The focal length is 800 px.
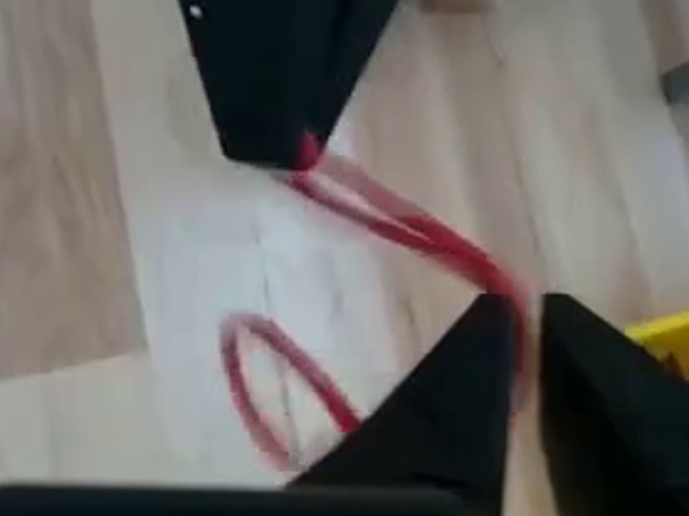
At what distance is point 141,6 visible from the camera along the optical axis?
0.957ft

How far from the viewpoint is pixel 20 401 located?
0.857 ft

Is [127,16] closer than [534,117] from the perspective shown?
Yes

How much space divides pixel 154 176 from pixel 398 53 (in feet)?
0.369

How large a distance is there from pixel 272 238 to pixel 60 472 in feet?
0.329

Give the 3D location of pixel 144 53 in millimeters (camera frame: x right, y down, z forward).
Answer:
(-70, -73, 290)

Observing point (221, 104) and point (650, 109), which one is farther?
point (650, 109)

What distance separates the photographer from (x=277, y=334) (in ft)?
0.961

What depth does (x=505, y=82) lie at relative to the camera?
13.59 inches

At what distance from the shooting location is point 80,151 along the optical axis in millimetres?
277

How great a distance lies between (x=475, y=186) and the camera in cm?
33.2

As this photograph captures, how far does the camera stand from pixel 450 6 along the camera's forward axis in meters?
0.340

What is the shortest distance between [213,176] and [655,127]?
0.717 ft

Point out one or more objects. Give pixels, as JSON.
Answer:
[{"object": "thin red rubber band", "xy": [396, 225]}]

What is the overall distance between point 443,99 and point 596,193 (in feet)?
0.281

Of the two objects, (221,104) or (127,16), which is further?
(127,16)

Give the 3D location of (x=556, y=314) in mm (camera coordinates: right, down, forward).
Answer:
(26, 7, 96)

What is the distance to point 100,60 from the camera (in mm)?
284
